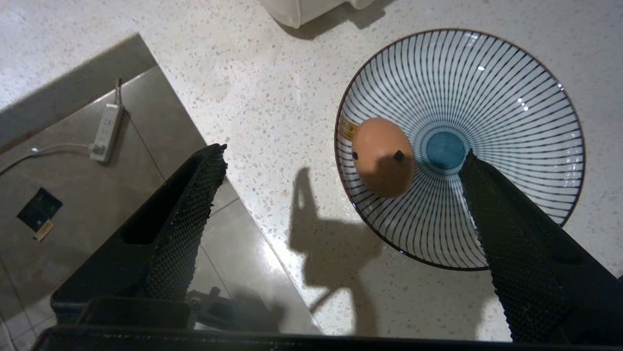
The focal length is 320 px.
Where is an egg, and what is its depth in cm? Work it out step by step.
Position in the image: (383, 157)
Opposite edges: (374, 117), (392, 197)
Size in pixels = √((392 − 374)² + (197 − 117)²) = 82 px
Physical size ≈ 5.6 cm
Distance from the camera = focal length × physical size / size in pixels = 320 × 5.6 / 82 = 21.9 cm
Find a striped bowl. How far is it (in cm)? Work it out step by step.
Position in the image: (468, 93)
Opposite edges: (353, 205), (562, 85)
Size in pixels = √((562 − 353)² + (205 − 85)²) = 241 px
Physical size ≈ 17.5 cm
Distance from the camera = focal length × physical size / size in pixels = 320 × 17.5 / 241 = 23.2 cm
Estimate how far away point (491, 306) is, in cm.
23.5
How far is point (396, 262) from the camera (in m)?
0.240
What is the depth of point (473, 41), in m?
0.231
